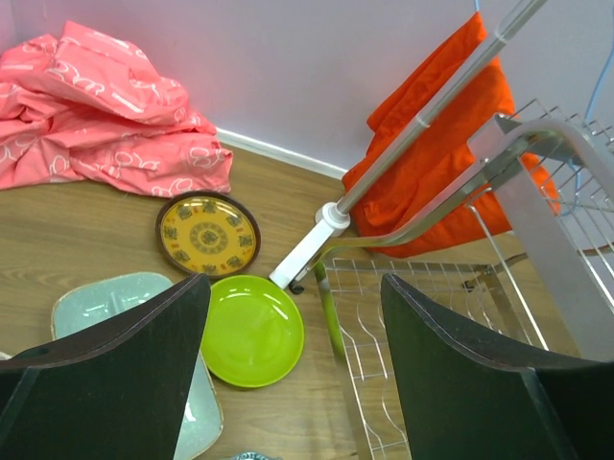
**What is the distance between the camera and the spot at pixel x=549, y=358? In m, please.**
0.07 meters

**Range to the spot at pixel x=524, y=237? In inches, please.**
11 inches

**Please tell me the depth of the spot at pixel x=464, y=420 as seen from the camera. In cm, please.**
7 centimeters

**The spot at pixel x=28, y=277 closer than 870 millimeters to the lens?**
yep

